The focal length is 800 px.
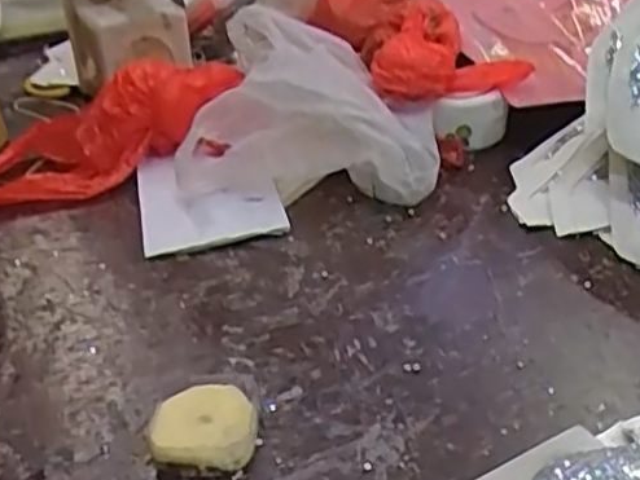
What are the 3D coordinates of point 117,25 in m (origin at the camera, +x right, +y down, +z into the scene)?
(-0.229, -0.243, 0.910)

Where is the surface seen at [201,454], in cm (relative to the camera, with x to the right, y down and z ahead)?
(-7.0, 12.8, 47.8)

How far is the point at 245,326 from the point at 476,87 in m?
0.37

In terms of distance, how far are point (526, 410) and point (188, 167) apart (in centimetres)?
38.9

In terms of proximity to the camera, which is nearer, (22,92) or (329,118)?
(329,118)

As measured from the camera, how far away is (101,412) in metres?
0.54

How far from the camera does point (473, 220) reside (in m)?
0.71

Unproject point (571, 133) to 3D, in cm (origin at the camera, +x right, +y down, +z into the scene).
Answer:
(24.9, -10.5, 79.2)

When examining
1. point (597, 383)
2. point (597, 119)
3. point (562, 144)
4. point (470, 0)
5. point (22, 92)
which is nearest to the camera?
point (597, 383)

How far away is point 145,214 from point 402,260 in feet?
0.76

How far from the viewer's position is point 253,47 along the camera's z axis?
34.72 inches

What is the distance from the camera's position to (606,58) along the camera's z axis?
67.2 cm

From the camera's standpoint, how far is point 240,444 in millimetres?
483

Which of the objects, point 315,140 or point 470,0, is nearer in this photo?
point 315,140

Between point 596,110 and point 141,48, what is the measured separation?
50.6cm

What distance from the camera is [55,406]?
21.22 inches

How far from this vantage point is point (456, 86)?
80.7 centimetres

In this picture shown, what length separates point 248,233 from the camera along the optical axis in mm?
697

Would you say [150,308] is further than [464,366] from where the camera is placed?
Yes

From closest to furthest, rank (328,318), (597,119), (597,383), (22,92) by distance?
(597,383), (328,318), (597,119), (22,92)

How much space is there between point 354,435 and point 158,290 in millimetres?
228

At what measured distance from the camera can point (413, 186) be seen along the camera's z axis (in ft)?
2.33

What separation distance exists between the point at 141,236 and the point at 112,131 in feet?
0.52
